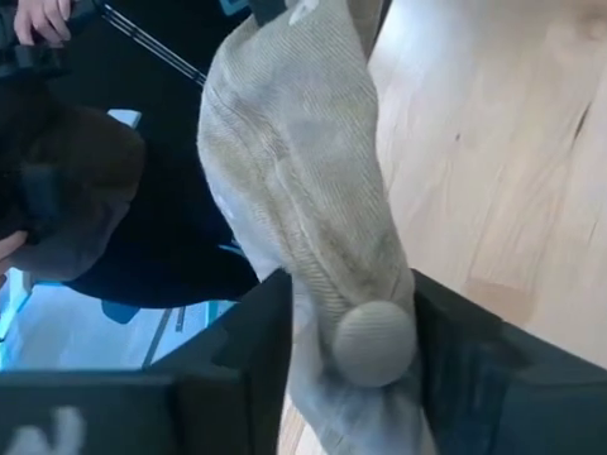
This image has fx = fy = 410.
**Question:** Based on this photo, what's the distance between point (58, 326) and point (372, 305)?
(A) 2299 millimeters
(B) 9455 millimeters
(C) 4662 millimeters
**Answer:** A

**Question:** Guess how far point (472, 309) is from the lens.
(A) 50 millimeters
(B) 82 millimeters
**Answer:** B

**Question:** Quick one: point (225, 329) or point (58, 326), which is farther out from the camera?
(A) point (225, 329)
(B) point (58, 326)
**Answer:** B

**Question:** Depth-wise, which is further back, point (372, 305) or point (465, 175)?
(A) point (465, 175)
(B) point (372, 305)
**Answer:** A

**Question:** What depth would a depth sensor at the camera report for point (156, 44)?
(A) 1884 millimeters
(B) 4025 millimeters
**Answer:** A

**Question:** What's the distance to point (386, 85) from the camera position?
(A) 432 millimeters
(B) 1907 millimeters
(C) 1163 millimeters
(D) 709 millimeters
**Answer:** A

